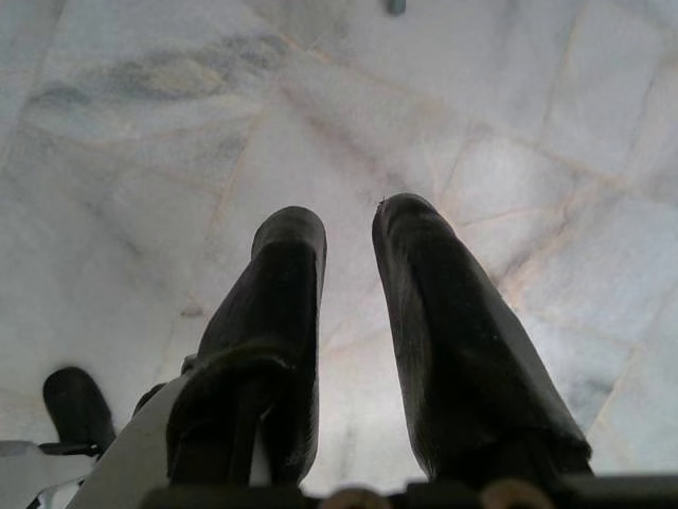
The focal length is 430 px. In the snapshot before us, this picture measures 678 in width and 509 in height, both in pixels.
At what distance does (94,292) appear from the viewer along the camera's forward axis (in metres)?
0.60

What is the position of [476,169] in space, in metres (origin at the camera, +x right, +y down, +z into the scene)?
(0.208, -0.121, 0.628)

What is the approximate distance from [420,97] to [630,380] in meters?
0.55

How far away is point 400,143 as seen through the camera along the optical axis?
621mm

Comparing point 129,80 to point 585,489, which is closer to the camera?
point 585,489

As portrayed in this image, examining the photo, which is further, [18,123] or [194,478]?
[18,123]

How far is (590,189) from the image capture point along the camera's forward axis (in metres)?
0.64

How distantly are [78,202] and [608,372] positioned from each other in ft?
2.77

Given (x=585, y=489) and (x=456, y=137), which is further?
(x=456, y=137)

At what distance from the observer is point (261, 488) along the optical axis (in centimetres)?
6.0

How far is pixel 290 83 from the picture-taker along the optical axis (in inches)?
24.09

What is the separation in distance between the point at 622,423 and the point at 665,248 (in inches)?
11.21

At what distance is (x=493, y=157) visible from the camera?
2.065 ft

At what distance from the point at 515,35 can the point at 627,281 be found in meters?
0.42

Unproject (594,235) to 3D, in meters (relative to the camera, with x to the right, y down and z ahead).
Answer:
(0.399, -0.022, 0.646)

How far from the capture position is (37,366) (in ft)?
1.98

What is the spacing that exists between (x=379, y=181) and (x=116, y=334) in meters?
0.44

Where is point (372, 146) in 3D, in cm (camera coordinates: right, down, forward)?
(5.1, -15.1, 61.8)

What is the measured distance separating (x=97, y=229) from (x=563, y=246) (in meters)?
0.70

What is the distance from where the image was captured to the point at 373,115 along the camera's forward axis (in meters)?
0.62

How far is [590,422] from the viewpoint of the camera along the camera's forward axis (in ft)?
2.16
